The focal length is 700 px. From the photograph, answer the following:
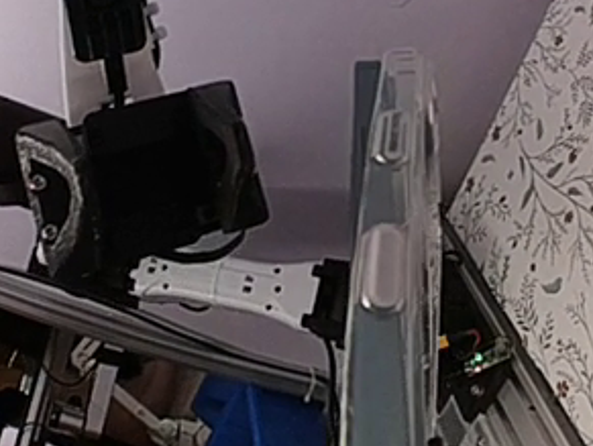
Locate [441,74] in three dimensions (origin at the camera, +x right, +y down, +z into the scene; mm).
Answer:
(165, -169, 767)

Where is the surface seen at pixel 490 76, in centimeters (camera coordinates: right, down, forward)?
(22.4, -16.9, 77.2)

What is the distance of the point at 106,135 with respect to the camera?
0.969 ft

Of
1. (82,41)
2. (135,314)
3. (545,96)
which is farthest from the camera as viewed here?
(135,314)

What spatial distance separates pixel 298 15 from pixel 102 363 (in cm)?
56.5

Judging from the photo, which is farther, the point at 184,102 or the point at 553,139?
the point at 553,139

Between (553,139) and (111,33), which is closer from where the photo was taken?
(111,33)

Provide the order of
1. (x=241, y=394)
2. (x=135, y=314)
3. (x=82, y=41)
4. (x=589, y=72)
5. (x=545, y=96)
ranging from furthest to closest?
(x=241, y=394) → (x=135, y=314) → (x=545, y=96) → (x=589, y=72) → (x=82, y=41)

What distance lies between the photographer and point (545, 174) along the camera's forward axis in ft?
1.965

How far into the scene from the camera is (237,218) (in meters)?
0.289

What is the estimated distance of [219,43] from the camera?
731mm

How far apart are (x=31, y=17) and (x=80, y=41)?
18.31 inches

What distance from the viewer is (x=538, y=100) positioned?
64.1 cm

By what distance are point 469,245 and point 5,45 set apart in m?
0.546

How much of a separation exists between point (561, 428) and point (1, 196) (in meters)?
0.412

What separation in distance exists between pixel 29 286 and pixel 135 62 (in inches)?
23.72

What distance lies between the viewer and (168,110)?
0.300m

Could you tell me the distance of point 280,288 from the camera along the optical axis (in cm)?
61.6

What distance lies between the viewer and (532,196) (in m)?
0.608

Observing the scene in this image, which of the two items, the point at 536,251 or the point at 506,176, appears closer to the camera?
the point at 536,251

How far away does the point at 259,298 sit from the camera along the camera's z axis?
61.6 centimetres

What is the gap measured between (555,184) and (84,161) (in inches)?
17.46

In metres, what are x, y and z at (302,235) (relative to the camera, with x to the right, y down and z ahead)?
(0.007, 0.015, 0.844)
